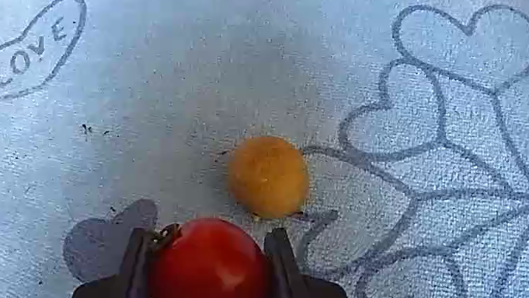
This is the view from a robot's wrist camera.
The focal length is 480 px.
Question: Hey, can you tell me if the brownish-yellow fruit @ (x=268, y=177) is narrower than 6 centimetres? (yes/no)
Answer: Yes.

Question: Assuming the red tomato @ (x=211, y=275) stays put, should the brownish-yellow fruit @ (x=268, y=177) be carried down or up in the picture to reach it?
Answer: down

